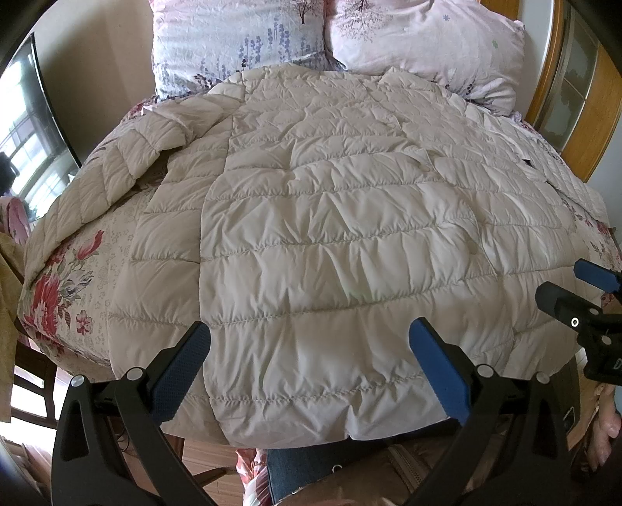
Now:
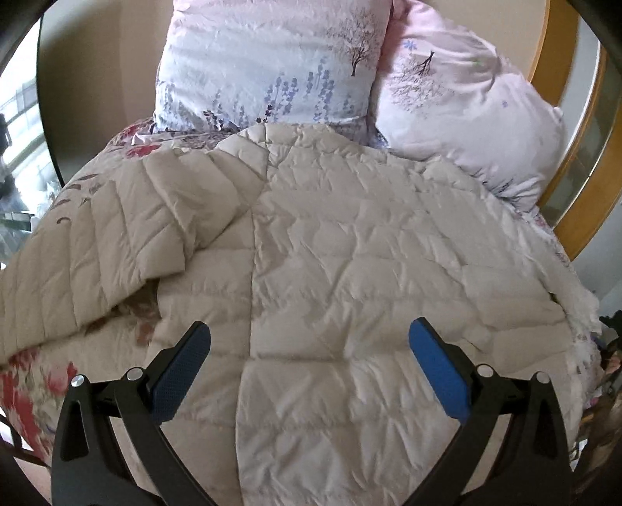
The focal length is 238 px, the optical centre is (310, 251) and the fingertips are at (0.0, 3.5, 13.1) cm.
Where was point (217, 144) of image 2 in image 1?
[208, 92]
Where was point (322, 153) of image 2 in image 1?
[285, 79]
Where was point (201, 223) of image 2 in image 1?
[197, 124]
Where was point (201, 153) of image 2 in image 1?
[196, 97]
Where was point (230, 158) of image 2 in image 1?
[217, 95]
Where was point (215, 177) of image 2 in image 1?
[206, 105]
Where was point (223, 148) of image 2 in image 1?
[212, 92]
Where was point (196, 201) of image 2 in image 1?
[193, 116]
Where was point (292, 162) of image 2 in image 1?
[262, 88]
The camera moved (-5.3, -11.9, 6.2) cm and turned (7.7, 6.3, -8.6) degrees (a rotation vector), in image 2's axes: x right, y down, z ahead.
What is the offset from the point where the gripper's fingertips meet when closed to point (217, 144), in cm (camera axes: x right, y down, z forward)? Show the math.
Same point in image 1: (208, 92)
Lens distortion: too large to triangulate
Depth ~ 27.4 cm
Right of the camera ~ -12.1 cm
Down from the camera ~ -14.0 cm
From the fingertips = (right, down, depth) - fingertips = (-12.1, -14.0, 27.4) - (0.0, 3.5, 13.1) = (-12.1, -17.5, 14.3) cm
Is that point where the fingertips would close? no
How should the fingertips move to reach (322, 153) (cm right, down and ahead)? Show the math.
Same point in image 1: (285, 79)
Lens distortion: large, but it has little effect on this depth
Corrected for the turn = (285, 79) rotated by (-7.7, -6.3, 8.6) degrees = (283, 118)
Parallax in x = 283 - 322 = -39 px
Pixels from centre = 283 - 310 = -27 px
Depth = (focal length * move right - pixels from centre * move ahead) / parallax = (238 * (-5.3) - (-27) * 6.2) / (-39) = (-1261.4 - (-167.4)) / (-39) = -1094 / (-39) = 28.1 cm
Right of the camera ~ 1.5 cm
Down from the camera ~ -12.3 cm
From the fingertips = (right, down, depth) - fingertips = (1.5, -12.3, 28.1) - (0.0, 3.5, 13.1) = (1.5, -15.8, 15.0) cm
Is that point where the fingertips would close? no
